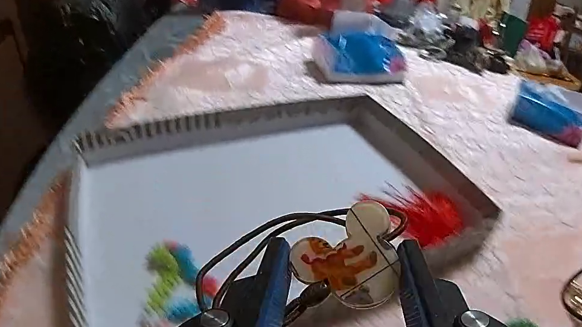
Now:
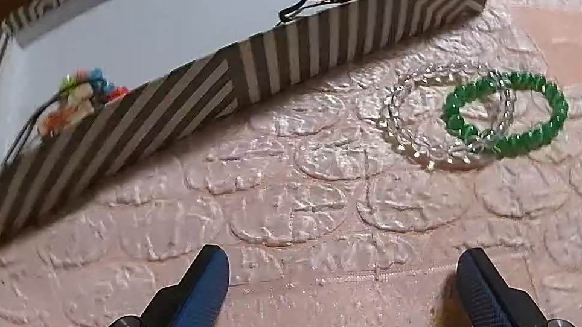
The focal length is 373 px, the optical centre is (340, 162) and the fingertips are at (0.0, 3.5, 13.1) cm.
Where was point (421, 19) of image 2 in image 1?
[442, 258]
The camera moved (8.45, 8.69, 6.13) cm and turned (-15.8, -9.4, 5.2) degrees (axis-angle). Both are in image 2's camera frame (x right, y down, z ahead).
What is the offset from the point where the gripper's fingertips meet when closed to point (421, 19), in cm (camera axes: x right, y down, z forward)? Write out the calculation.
Same point in image 1: (442, 258)
Lens distortion: too large to triangulate
Estimated depth ≈ 19.8 cm
Right of the camera ≈ 4.6 cm
Down from the camera ≈ -8.2 cm
Offset = (right, down, depth) - fingertips = (4.6, -8.2, 19.8) - (0.0, 3.5, 13.1) = (4.6, -11.7, 6.7) cm
Is that point where the fingertips would close? no
